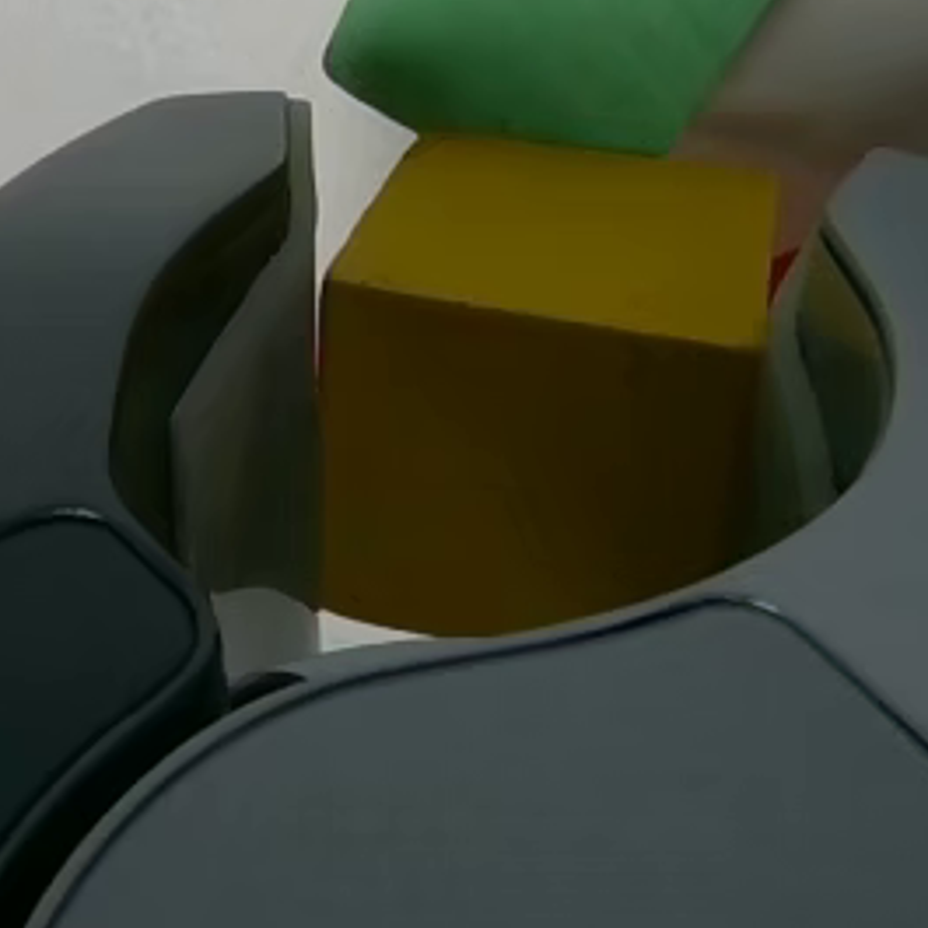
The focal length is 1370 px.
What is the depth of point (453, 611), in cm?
12.6
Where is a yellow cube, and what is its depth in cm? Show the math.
Location: (544, 313)
Endpoints: (324, 374), (749, 409)
Size in the image = sqrt((749 - 324)^2 + (409 - 374)^2) = 426 px
Physical size ≈ 3.6 cm
Depth = focal length * physical size / size in the image = 1370 * 3.6 / 426 = 11.6 cm
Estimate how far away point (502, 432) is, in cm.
11.9
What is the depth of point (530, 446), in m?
0.12
